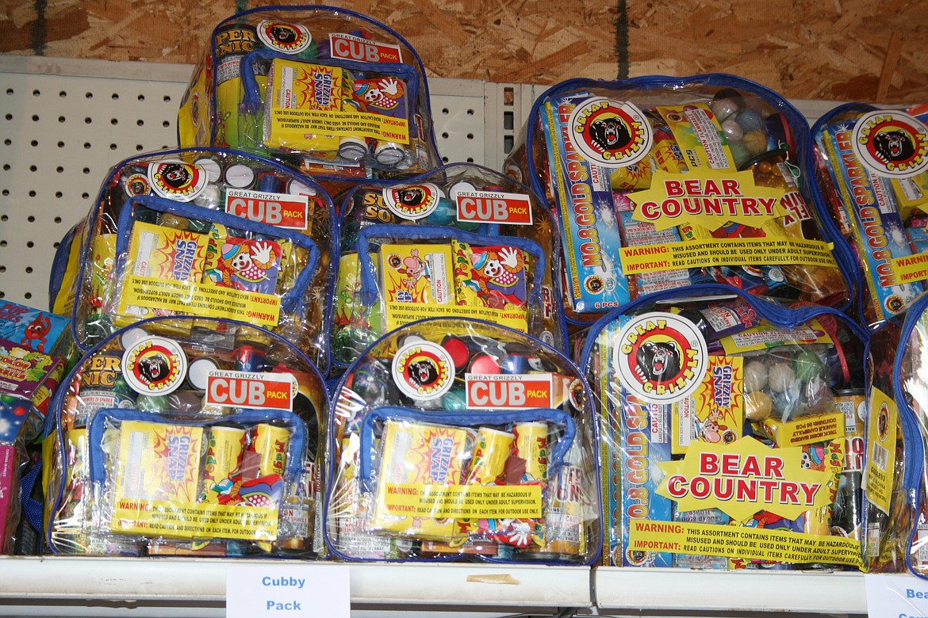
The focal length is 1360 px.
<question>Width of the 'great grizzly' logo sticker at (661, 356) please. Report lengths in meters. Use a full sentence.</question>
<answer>Side to side, the width of the 'great grizzly' logo sticker at (661, 356) is about 0.135 m.</answer>
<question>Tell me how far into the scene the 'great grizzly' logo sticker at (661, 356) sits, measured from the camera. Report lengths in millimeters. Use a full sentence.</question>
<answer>From where the picture was taken, the 'great grizzly' logo sticker at (661, 356) is about 2038 mm away.</answer>
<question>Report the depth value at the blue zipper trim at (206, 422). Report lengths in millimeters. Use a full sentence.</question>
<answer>The blue zipper trim at (206, 422) sits 1869 mm from the camera.</answer>
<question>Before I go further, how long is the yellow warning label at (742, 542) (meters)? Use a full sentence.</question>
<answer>The true length of the yellow warning label at (742, 542), not its pixel size, is 0.329 m.</answer>
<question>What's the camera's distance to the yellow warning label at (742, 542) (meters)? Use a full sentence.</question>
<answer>From where the picture was taken, the yellow warning label at (742, 542) is about 1.948 m away.</answer>
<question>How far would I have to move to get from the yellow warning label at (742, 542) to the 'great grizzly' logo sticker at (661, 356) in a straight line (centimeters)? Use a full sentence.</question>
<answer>A straight line from the yellow warning label at (742, 542) to the 'great grizzly' logo sticker at (661, 356) would be 29.6 cm long.</answer>
